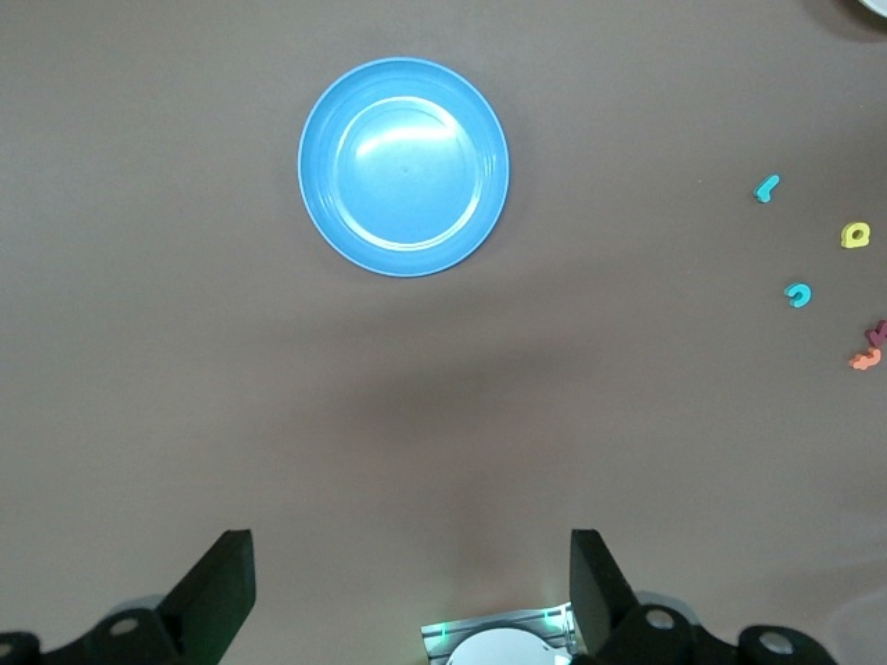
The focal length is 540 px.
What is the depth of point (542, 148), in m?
0.523
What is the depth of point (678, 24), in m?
0.495
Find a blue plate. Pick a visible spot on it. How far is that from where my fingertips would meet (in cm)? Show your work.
Where the fingertips would meet: at (414, 541), depth ≈ 16.4 cm
Blue plate: at (402, 146), depth ≈ 51.5 cm
Ahead = object depth − fingertip depth = 51.5 − 16.4 = 35.1 cm
Right of the fingertips ≈ -3.3 cm
Down from the fingertips ≈ -24.7 cm
Distance = √(ahead² + right² + down²) = √(35.1² + (-3.3)² + (-24.7)²) = 43.0 cm
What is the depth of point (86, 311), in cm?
55.7
